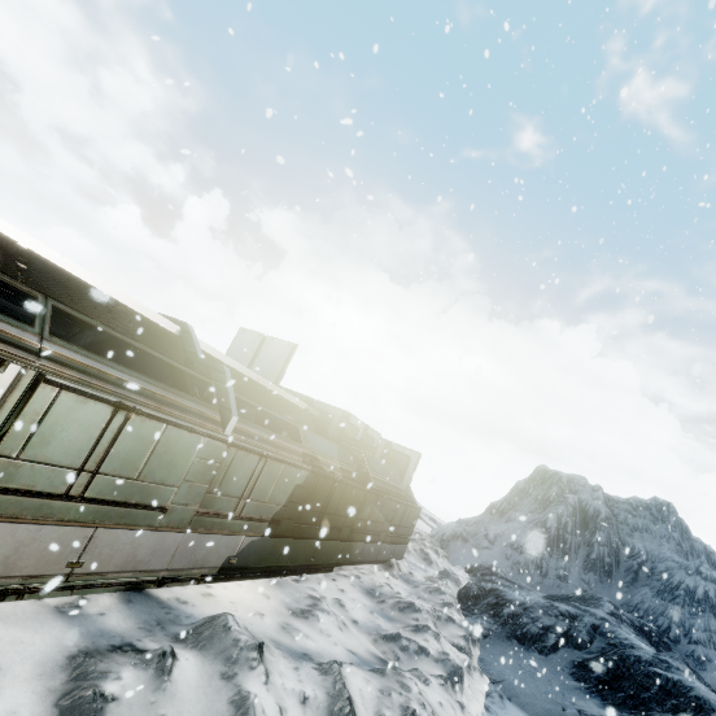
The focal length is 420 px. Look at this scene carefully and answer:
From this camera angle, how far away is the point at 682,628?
23.8 m

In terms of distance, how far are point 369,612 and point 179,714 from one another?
25.7ft

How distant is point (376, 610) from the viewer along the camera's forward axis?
12.3 meters

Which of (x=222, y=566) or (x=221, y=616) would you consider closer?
(x=221, y=616)

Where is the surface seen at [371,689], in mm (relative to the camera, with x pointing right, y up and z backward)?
(267, -6028, -7466)

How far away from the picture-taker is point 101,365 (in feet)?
21.6

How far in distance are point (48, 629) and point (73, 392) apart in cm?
310

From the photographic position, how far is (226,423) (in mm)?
8675

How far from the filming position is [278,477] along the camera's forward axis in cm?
999

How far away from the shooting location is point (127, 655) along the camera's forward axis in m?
5.48

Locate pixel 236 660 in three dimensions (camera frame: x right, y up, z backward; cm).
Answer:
(-174, -441, -609)

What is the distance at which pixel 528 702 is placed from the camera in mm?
12015

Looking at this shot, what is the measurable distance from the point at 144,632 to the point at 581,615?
19.5 meters

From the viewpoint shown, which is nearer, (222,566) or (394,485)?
(222,566)

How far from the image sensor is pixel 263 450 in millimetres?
9623

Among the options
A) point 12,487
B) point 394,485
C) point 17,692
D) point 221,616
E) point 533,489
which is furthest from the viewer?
point 533,489

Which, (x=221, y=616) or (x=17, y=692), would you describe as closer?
(x=17, y=692)

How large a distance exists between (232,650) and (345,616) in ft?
18.3

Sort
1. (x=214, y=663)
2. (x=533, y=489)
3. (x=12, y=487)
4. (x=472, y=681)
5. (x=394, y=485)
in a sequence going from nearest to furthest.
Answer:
(x=12, y=487)
(x=214, y=663)
(x=472, y=681)
(x=394, y=485)
(x=533, y=489)

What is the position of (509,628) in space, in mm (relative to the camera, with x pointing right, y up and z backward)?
(6129, -10949, -16318)

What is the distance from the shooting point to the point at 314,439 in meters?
12.7

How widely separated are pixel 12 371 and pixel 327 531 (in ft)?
31.5

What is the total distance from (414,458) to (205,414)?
12.7 m
